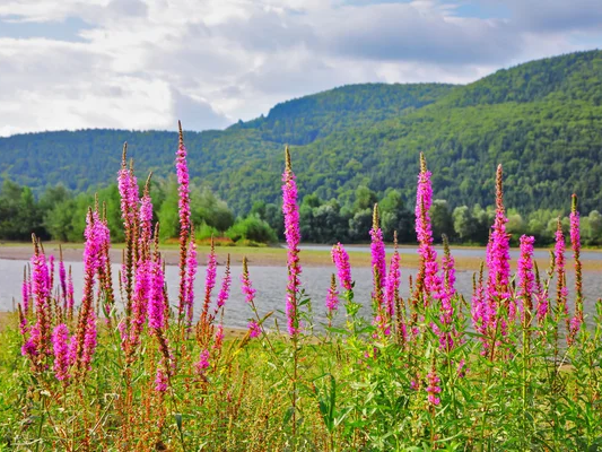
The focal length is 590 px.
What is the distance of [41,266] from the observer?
14.7ft

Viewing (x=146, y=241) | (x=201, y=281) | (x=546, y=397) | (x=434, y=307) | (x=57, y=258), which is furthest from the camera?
(x=57, y=258)

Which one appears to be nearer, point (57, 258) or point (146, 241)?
point (146, 241)

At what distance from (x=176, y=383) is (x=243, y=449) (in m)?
0.92

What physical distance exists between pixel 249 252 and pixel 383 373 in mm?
53910

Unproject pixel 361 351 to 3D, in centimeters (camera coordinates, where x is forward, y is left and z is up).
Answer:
(446, -46, -95)

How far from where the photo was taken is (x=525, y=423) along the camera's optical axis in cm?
411

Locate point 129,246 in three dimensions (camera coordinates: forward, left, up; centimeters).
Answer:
(551, 160, -20)

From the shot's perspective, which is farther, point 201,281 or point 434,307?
point 201,281

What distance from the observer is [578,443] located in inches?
173

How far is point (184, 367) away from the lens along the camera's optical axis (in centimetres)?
519

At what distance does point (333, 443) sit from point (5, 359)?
8127 millimetres

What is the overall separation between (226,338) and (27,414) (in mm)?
11355

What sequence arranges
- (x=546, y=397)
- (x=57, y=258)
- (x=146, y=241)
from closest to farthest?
1. (x=546, y=397)
2. (x=146, y=241)
3. (x=57, y=258)

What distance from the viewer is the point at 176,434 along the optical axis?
13.7 feet

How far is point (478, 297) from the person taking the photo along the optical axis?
629 cm

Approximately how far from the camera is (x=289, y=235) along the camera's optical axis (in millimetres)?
4640

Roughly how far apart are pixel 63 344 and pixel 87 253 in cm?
92

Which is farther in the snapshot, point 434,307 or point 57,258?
point 57,258

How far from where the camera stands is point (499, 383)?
14.4ft

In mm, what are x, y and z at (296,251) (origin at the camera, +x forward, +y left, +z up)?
(4601, 36, -198)

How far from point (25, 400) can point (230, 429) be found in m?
2.15

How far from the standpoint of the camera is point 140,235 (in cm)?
603
